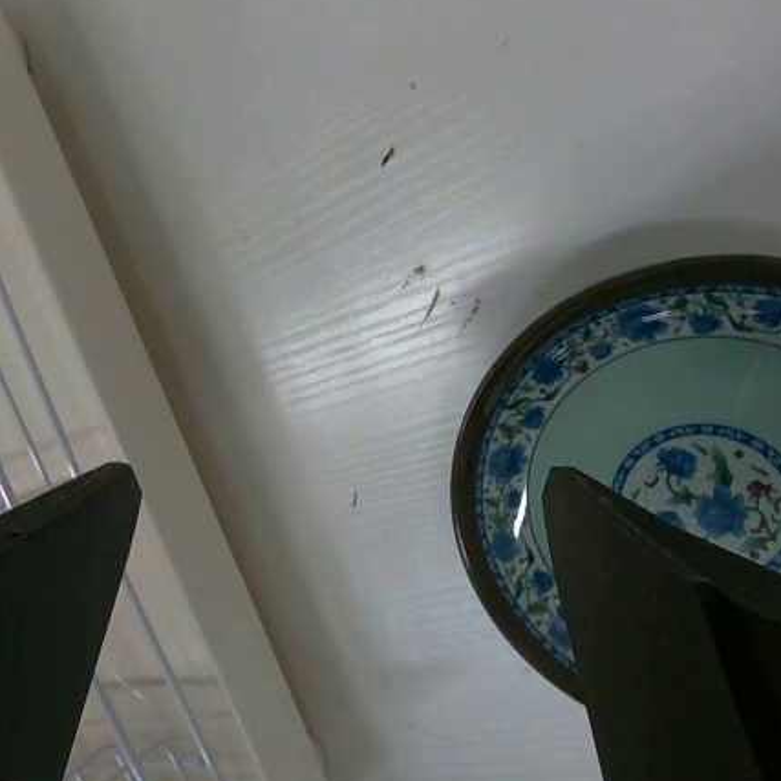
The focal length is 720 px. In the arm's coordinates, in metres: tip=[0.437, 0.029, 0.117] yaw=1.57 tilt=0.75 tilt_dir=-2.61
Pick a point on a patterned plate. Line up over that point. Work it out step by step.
Patterned plate: at (748, 395)
Going straight down, the gripper lands at: (463, 395)
Gap right in the picture ~ 0.079 m
Gap up in the picture ~ 0.005 m
Picture right, in the arm's axes = (cos(yaw), sin(yaw)) = (cos(1.57), sin(1.57)) = (0.001, 1.000)
Picture up, in the arm's axes = (-sin(yaw), cos(yaw)) = (-1.000, 0.001)
Move = gap right * picture right + gap up * picture up = 0.079 * (0.001, 1.000) + 0.005 * (-1.000, 0.001) = (-0.005, 0.079) m
New position = tip + move = (0.437, 0.029) + (-0.005, 0.079) = (0.432, 0.108) m
Length of the move = sqrt((-0.005)**2 + 0.079**2) = 0.079 m
Lined up to begin with (within 0.02 m)? 0.079 >= 0.02, so no
